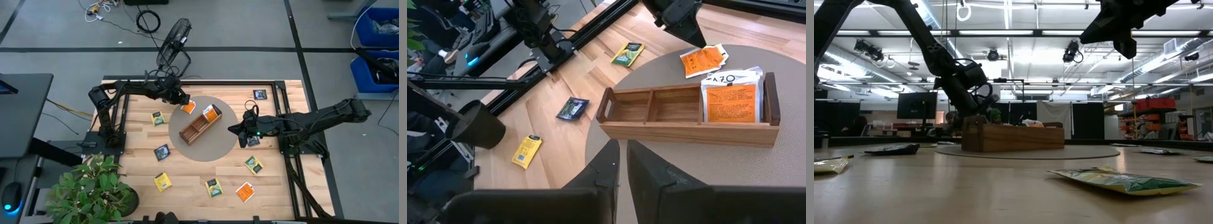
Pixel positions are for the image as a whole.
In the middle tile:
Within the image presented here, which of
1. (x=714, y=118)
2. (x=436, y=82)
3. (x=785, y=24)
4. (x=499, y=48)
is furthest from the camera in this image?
(x=499, y=48)

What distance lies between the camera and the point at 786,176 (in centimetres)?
23.4

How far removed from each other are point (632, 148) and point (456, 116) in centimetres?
58.9

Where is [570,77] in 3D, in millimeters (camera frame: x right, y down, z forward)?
(-99, -100, 569)

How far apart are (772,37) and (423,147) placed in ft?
3.272

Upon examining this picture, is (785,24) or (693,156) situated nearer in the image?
(693,156)

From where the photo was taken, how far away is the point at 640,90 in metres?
0.336

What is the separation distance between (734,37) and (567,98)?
1.266 feet

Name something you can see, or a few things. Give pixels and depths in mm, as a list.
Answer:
- brown wooden tray (685, 115): 319 mm

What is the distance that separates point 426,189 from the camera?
0.596m

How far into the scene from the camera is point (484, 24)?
1.025 meters

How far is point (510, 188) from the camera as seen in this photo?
43.2cm

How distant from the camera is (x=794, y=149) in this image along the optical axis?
24.4 cm

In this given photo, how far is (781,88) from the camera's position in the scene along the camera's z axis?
0.291m

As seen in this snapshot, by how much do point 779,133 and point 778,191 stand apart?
0.300 m

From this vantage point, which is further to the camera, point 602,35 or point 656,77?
point 602,35

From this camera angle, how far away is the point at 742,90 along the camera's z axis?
0.245m

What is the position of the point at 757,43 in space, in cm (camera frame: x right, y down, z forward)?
(27.0, -12.5, 35.5)
